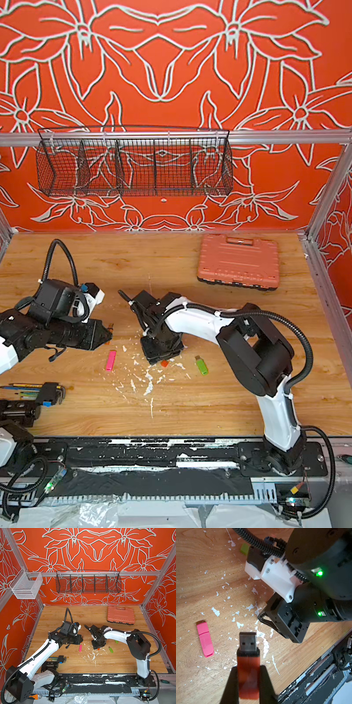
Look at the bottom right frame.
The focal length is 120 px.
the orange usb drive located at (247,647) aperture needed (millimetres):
15
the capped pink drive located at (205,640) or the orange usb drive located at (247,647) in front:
orange usb drive
